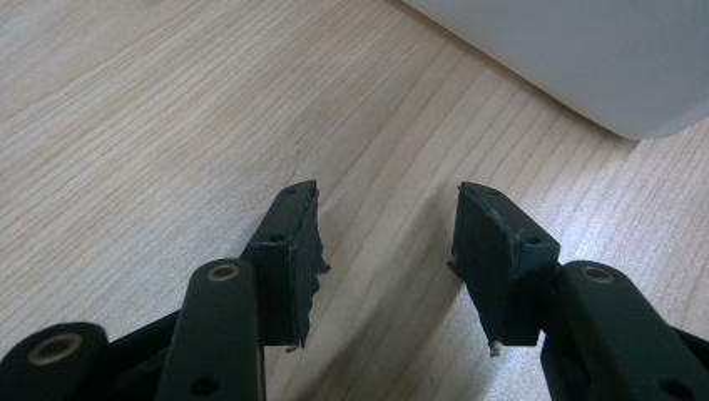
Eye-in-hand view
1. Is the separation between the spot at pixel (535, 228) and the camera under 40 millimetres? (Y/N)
N.
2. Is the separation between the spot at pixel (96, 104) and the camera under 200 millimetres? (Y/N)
Y.
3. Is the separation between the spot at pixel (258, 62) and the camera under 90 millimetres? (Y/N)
N.
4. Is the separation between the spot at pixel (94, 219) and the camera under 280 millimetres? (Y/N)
Y.
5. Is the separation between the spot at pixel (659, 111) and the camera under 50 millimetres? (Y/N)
N.
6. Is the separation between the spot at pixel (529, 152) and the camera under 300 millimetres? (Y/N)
Y.
